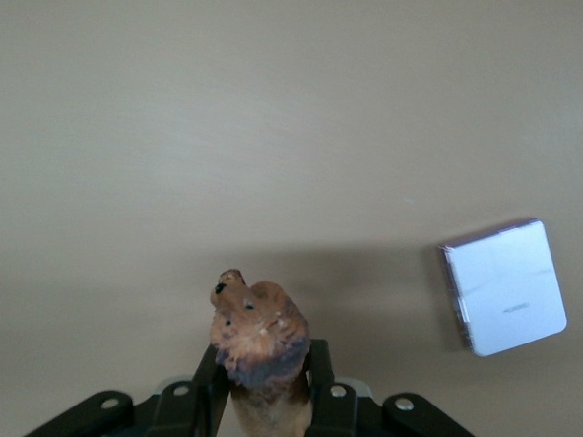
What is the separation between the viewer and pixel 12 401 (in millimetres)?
287

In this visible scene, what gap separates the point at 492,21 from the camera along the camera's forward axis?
278mm

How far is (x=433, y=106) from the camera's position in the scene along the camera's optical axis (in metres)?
0.281

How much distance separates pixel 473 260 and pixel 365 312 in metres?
0.087

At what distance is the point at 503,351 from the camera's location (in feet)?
0.962

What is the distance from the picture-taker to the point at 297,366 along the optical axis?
0.140 meters

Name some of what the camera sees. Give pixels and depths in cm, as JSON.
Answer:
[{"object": "phone", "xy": [506, 287], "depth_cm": 27.4}, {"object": "lion statue", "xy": [257, 334], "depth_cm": 13.4}]

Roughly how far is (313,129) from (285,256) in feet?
0.316

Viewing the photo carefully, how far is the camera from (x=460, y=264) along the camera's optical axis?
275 millimetres

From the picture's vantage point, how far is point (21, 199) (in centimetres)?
27.8

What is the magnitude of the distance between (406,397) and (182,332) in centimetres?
21.5

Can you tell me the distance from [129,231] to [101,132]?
7.5 centimetres

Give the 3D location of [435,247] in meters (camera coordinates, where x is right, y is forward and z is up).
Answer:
(0.109, 0.288, -0.022)

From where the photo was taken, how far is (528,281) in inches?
10.78

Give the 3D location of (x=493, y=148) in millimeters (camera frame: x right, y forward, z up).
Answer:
(152, 284, 53)
